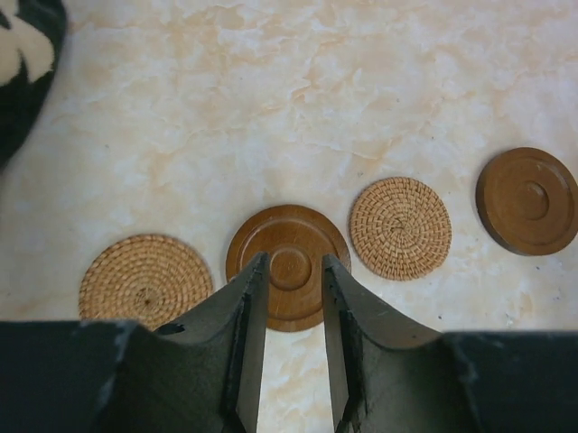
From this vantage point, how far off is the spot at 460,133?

Measured from the camera, the spot at 460,133 is 36 cm away.

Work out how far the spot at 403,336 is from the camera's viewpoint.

The spot at 403,336 has a depth from the camera of 7 cm.

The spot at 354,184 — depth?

The scene depth at the spot at 354,184 is 33 cm.

